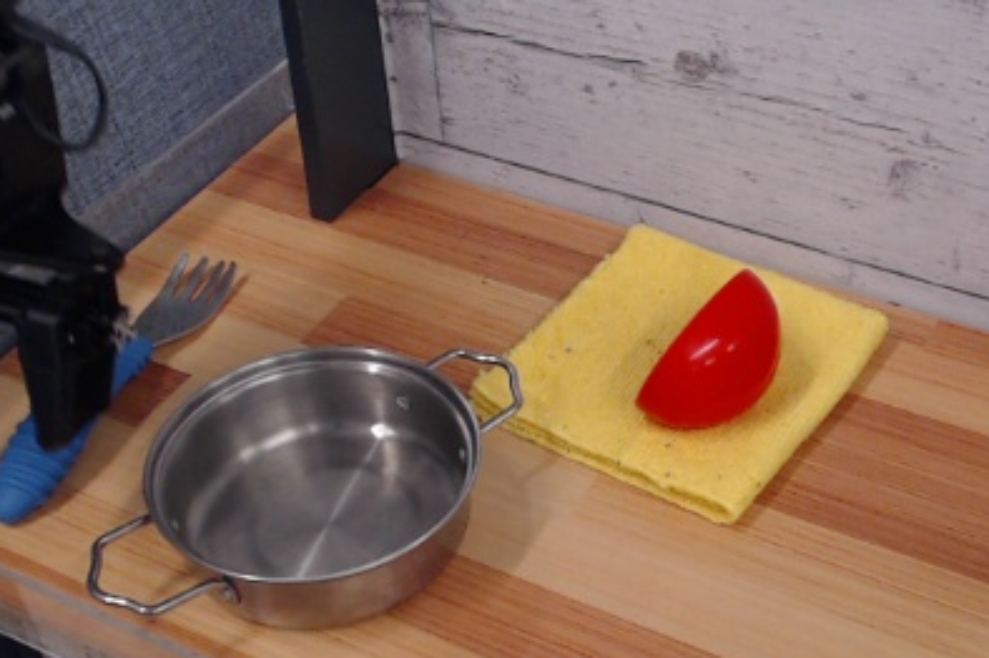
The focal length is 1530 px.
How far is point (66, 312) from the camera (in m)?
0.423
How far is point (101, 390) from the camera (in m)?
0.464
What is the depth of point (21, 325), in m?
0.425
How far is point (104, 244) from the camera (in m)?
0.425
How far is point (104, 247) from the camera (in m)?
0.424
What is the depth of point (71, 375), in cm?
43.4
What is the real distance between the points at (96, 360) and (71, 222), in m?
0.045
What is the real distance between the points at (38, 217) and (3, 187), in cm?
1.3
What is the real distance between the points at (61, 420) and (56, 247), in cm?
5.3
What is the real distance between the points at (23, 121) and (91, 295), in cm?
5.1
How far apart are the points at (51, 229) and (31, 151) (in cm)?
2.4
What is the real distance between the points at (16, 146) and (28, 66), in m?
0.022
